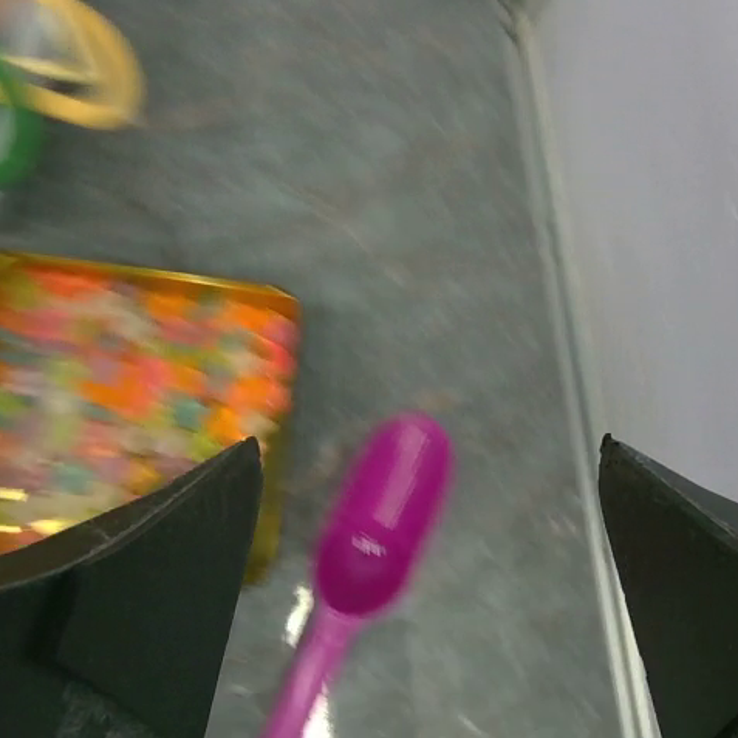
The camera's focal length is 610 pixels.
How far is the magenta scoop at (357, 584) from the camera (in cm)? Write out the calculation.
Physical span: about 5.0 cm
Edge pixels: (315, 566), (394, 601)
Span in the image = sqrt((394 - 315)^2 + (601 - 566)^2) = 86 px
Distance = focal length * physical span / span in the image = 610 * 5.0 / 86 = 35.5 cm
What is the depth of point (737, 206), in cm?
33.6
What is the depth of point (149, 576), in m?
0.092
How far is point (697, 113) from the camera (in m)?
0.361
